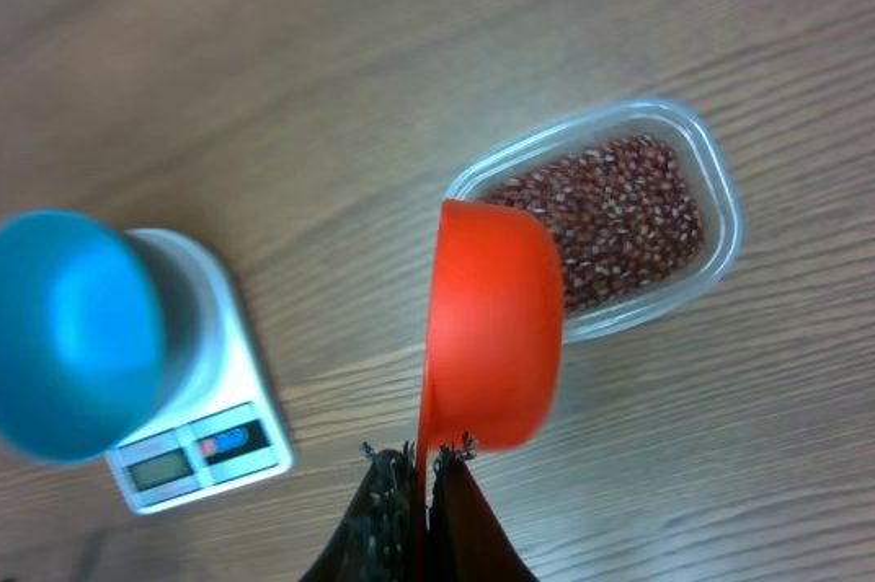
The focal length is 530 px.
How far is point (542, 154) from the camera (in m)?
0.316
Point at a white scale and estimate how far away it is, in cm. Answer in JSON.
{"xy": [211, 445], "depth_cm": 41.6}
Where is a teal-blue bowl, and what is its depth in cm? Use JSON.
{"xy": [57, 307], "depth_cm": 40.4}
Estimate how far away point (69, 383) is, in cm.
40.5
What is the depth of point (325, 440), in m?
0.414
